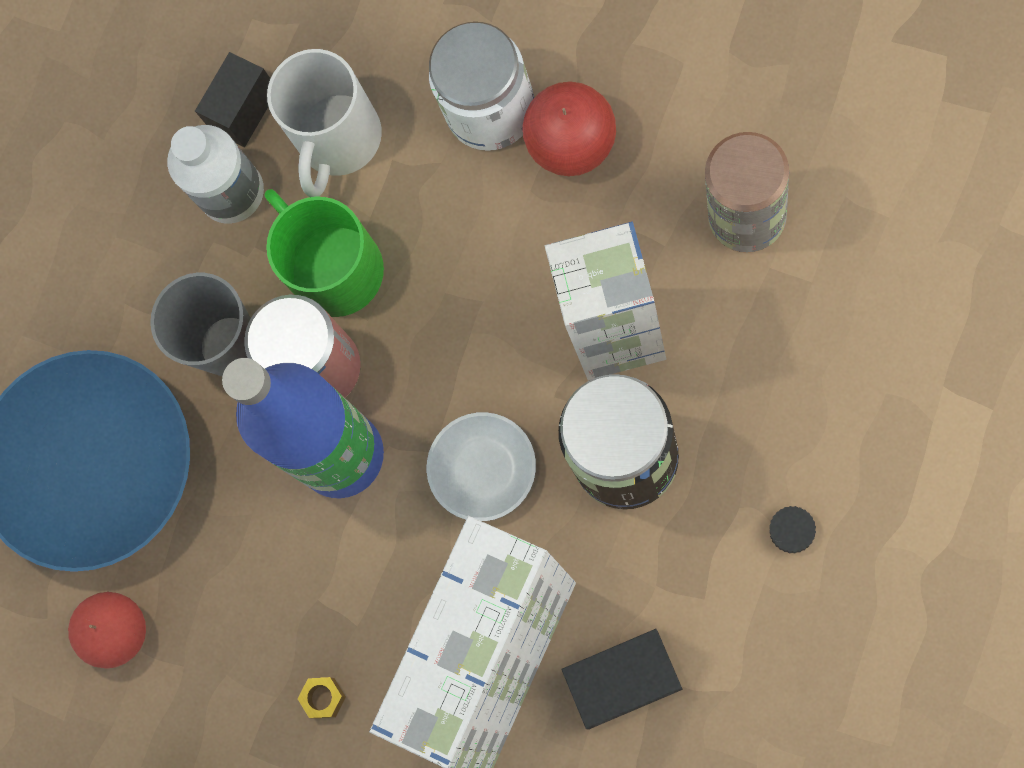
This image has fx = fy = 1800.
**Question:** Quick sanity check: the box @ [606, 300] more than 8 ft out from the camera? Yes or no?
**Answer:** no

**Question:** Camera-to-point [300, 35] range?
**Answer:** 5.3 ft

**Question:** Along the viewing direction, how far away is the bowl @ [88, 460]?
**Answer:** 5.1 ft

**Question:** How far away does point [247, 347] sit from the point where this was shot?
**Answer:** 4.8 ft

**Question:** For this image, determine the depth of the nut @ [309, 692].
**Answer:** 4.9 ft

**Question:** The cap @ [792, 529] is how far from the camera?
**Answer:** 4.8 ft

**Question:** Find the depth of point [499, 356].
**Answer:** 5.0 ft

